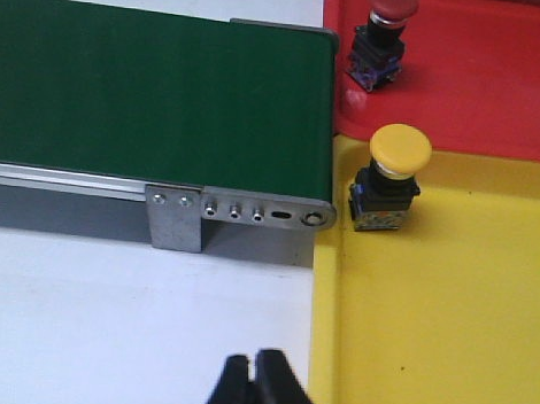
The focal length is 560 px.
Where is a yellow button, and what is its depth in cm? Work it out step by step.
Pixel: (399, 146)
Edges: (380, 127), (420, 167)
Size in the image = sqrt((420 - 380)^2 + (167 - 127)^2) = 57 px
True size ≈ 3.7 cm
Depth = focal length * true size / size in the image = 560 * 3.7 / 57 = 36.4 cm
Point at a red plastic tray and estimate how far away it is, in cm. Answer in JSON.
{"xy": [503, 78], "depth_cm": 49.7}
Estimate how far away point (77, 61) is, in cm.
37.4
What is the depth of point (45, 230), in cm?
38.7
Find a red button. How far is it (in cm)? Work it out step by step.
Pixel: (394, 2)
Edges: (371, 2), (417, 2)
Size in the image = 417 - 371 = 46 px
True size ≈ 3.5 cm
Depth = focal length * true size / size in the image = 560 * 3.5 / 46 = 42.6 cm
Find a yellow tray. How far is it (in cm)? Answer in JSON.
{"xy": [468, 348], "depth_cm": 35.8}
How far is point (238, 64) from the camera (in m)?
0.39
